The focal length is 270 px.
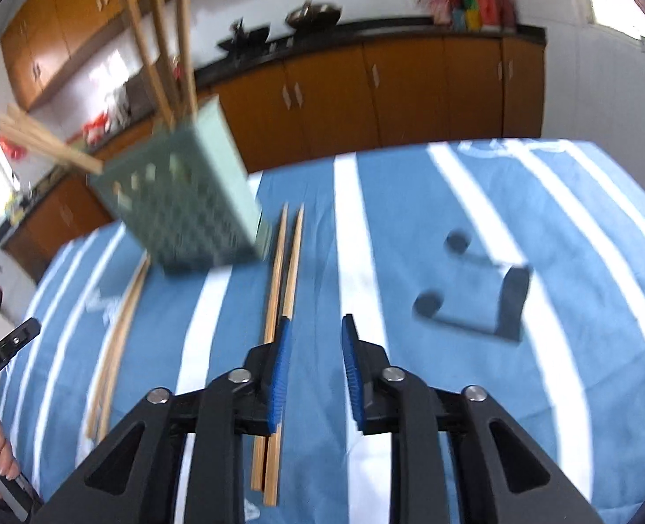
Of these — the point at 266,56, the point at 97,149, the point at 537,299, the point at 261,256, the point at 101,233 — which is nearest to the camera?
the point at 537,299

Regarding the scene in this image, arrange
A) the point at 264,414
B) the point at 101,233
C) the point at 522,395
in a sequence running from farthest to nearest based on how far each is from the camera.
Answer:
the point at 101,233 > the point at 522,395 > the point at 264,414

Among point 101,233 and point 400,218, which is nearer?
point 400,218

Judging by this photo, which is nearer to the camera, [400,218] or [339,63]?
[400,218]

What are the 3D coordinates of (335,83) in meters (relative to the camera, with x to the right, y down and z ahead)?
(0.063, -0.828, 1.068)

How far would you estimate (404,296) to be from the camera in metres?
0.189

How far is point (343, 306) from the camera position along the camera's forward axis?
0.645 feet

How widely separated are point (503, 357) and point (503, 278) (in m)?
0.066

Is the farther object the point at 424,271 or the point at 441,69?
the point at 441,69

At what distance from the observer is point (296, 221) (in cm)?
27.6

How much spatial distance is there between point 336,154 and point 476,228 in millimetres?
1259

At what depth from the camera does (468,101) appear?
111.2 centimetres

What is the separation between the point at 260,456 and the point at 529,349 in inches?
7.24

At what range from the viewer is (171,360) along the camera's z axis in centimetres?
19.3

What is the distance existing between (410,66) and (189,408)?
4.676 ft

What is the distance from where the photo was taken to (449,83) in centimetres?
104.8

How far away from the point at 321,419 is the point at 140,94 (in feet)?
6.997

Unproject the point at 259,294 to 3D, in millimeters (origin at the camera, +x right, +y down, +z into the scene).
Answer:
(-52, 27, 222)

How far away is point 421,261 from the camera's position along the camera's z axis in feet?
0.680

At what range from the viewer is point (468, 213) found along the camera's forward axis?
0.759ft

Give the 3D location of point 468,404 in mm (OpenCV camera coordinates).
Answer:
(41, 41, 61)

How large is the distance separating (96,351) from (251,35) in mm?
1448

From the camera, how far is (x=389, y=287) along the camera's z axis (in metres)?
0.198
